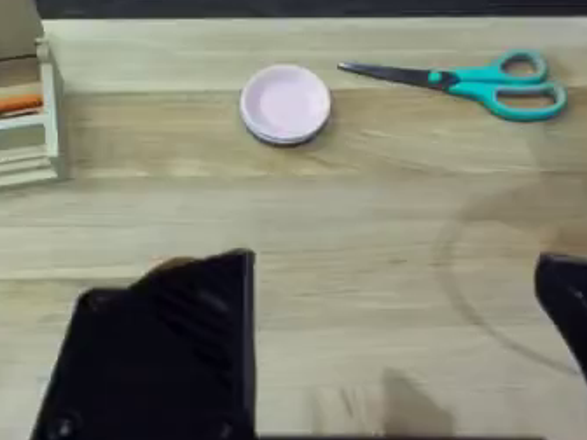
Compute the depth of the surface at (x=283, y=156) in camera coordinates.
roughly 56.8 cm

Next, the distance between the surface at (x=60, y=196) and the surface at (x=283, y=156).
roughly 19.8 cm

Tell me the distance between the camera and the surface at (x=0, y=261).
roughly 50.9 cm

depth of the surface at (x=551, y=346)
roughly 51.1 cm

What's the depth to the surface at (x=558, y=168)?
roughly 58.1 cm

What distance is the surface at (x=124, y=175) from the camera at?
roughly 55.0 cm

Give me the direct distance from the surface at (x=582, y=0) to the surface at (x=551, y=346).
roughly 167.0 cm

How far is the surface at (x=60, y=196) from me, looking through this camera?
roughly 53.7 cm

